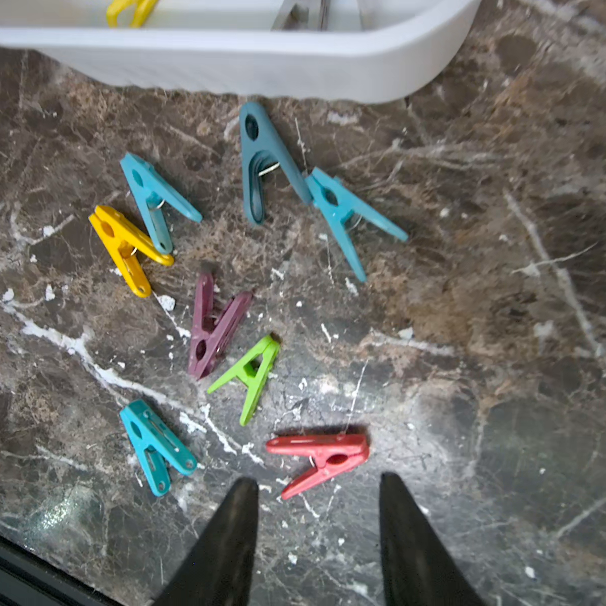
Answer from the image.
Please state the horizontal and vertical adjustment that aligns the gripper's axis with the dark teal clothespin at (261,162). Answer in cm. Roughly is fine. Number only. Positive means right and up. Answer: [-3, 7]
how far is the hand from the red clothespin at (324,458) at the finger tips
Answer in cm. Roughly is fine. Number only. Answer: 9
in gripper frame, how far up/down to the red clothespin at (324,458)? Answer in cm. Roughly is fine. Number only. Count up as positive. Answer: -6
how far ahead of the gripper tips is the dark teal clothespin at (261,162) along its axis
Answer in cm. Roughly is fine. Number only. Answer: 13
